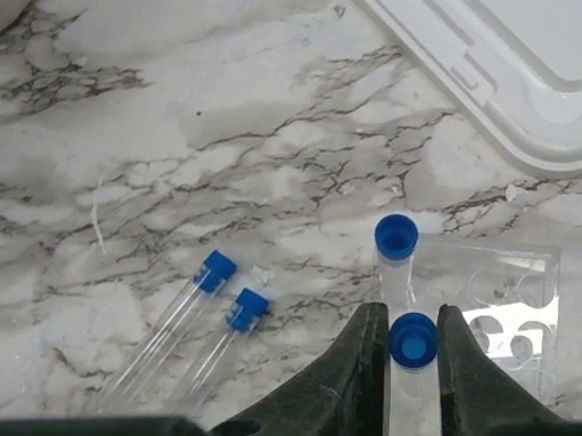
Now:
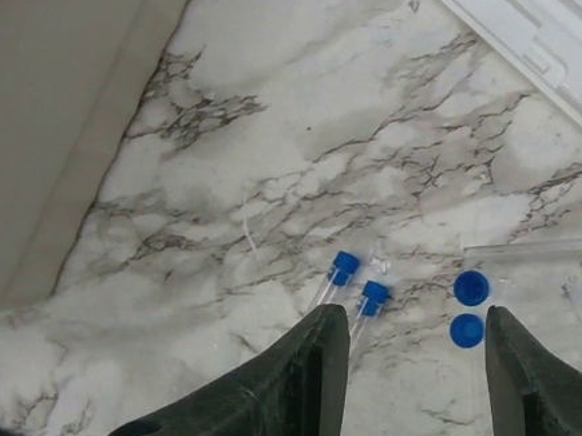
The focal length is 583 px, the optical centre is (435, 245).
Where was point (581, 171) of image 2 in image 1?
[500, 196]
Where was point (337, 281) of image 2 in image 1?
[206, 286]
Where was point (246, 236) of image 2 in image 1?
[93, 224]
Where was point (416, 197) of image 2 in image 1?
[316, 202]
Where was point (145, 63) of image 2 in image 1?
[3, 8]
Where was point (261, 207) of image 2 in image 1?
[120, 193]
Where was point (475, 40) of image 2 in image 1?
[401, 53]
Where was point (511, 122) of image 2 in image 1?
[431, 138]
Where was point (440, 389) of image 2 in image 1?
hidden
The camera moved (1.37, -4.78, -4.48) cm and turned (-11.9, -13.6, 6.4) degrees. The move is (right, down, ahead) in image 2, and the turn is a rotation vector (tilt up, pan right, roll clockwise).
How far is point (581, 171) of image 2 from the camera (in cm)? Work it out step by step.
In image 1: (500, 196)
Lens distortion: small
Corrected for the turn = (500, 196) rotated by (11.9, 13.6, -6.4) degrees = (639, 47)
Parallax in y = 47 - 171 = -124 px
Pixels from centre = 47 - 245 = -198 px
Depth = (focal length × move down - pixels from centre × move ahead) / parallax = (583 × (-4.78) - (-198) × (-4.48)) / (-124) = (-2786.74 - 887.04) / (-124) = -3673.78 / (-124) = 29.6 cm
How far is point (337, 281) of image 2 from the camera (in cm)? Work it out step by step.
In image 1: (206, 286)
Lens distortion: small
Corrected for the turn = (206, 286) rotated by (11.9, 13.6, -6.4) degrees = (353, 182)
Parallax in y = 182 - 281 = -99 px
Pixels from centre = 182 - 245 = -63 px
Depth = (focal length × move down - pixels from centre × move ahead) / parallax = (583 × (-4.78) - (-63) × (-4.48)) / (-99) = (-2786.74 - 282.24) / (-99) = -3068.98 / (-99) = 31.0 cm
